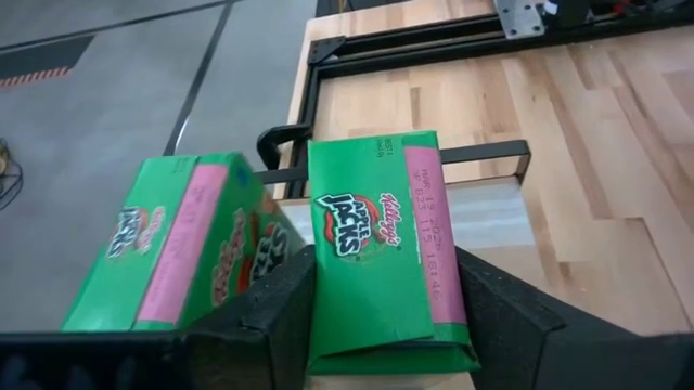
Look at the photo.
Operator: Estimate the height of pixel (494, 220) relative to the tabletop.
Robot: 0.148 m.
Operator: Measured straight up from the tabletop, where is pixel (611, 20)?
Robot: 0.016 m.
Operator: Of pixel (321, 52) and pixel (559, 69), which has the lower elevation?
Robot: Pixel (559, 69).
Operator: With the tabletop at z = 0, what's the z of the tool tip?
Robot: 0.251 m.
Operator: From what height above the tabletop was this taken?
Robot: 0.354 m.
